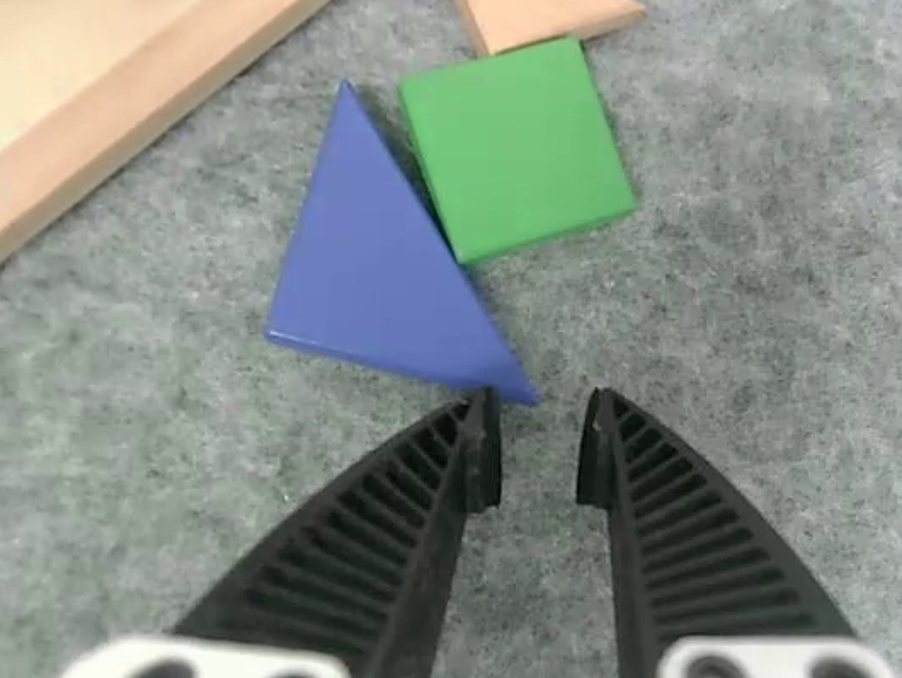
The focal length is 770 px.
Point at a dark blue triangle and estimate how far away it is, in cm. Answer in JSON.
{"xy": [380, 266], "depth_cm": 13.5}
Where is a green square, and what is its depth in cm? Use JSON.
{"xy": [516, 145], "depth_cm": 14.3}
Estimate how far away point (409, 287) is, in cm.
13.6
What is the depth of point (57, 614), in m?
0.125
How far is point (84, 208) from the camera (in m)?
0.133
